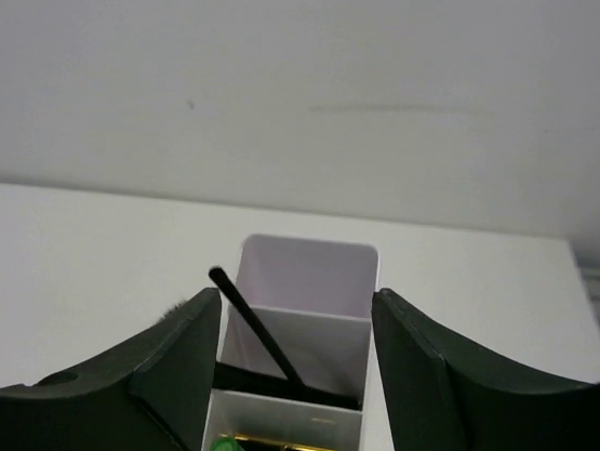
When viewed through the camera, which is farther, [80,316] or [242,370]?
[80,316]

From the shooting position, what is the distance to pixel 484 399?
6.2 cm

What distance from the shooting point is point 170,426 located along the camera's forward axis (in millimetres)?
92

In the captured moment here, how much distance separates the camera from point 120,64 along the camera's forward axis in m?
0.457

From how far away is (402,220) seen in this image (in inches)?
19.77

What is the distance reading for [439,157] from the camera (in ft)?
1.450

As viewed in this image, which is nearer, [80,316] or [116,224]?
[80,316]

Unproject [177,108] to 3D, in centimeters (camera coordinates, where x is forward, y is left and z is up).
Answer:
(47.5, 13.5, 12.9)

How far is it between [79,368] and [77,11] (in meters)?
0.460

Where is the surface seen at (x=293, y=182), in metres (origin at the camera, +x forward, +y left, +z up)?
(0.502, 0.008, 0.050)

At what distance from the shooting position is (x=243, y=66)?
428mm

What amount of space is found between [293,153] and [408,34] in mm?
168

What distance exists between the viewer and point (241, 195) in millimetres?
531

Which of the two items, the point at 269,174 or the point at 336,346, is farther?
the point at 269,174

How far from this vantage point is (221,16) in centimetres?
40.3

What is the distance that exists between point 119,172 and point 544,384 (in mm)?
566

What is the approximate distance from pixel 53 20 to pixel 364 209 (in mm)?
387
